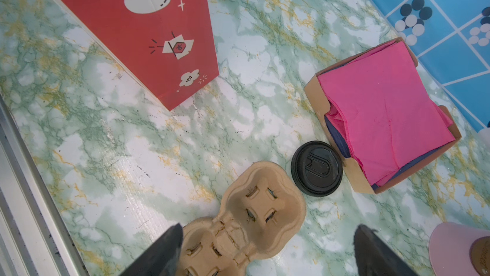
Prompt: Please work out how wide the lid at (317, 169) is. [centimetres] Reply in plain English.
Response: The width across the lid at (317, 169) works out to 8.9cm.

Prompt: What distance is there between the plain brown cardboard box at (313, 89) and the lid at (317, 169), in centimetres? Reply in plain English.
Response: Taking depth into account, the plain brown cardboard box at (313, 89) and the lid at (317, 169) are 13.4cm apart.

